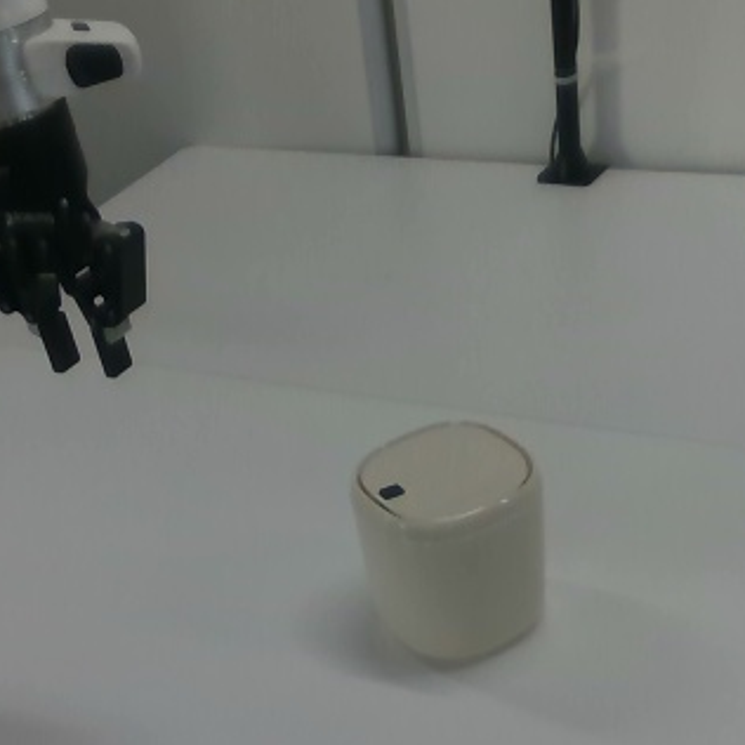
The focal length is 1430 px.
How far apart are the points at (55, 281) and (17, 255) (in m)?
0.043
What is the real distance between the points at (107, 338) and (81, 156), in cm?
11.6
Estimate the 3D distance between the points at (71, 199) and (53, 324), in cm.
10.6
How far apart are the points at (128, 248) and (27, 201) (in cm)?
6.6
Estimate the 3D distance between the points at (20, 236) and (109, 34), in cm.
14.1
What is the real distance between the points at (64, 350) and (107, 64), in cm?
20.3
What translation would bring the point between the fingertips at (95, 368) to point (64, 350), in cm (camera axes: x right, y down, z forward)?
-2.1, -1.3, 0.3
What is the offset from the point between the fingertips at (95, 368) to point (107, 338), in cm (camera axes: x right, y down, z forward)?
1.4, -1.7, -3.3
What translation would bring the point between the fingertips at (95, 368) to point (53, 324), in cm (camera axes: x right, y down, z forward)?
-2.7, -2.9, -0.8
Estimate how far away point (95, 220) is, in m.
0.882
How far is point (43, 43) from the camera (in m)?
0.822
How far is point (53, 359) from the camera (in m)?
0.953
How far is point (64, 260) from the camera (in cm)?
89.0
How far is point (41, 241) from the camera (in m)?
0.885
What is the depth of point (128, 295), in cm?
90.6
